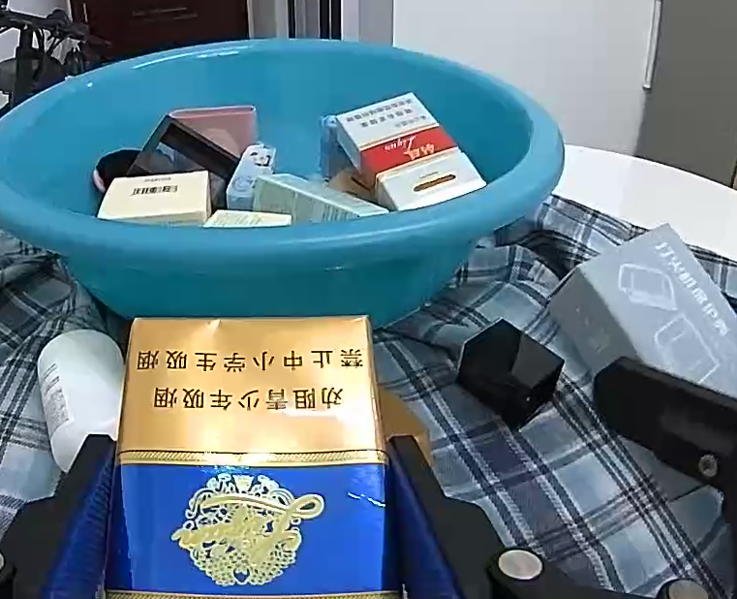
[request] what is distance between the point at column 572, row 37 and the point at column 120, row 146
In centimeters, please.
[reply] Looks like 160.5 centimeters.
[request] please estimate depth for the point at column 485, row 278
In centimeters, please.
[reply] It's about 35.2 centimeters away.
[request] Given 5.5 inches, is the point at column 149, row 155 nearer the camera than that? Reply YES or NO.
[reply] NO
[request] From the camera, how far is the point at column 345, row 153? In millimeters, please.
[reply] Somewhere near 381 millimeters.
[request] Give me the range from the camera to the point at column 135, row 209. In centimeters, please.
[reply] The point at column 135, row 209 sits about 29.0 centimeters away.
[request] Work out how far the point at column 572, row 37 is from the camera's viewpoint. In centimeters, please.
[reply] 160.8 centimeters or so.
